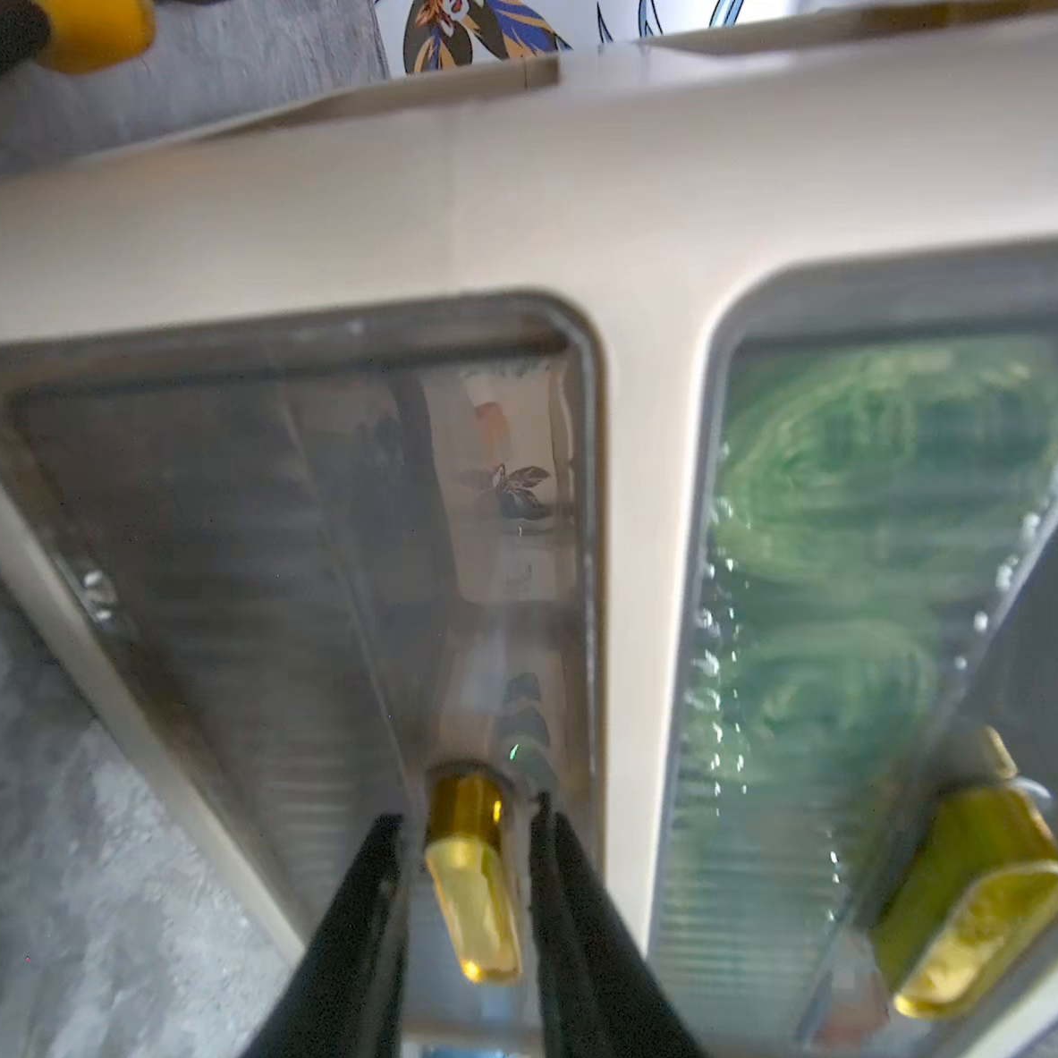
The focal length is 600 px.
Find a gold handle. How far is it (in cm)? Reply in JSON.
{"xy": [469, 884], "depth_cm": 8.8}
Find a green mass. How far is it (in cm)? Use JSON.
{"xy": [874, 520], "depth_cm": 6.5}
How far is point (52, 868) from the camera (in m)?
0.088
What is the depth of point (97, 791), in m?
0.097
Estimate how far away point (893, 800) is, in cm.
8.8
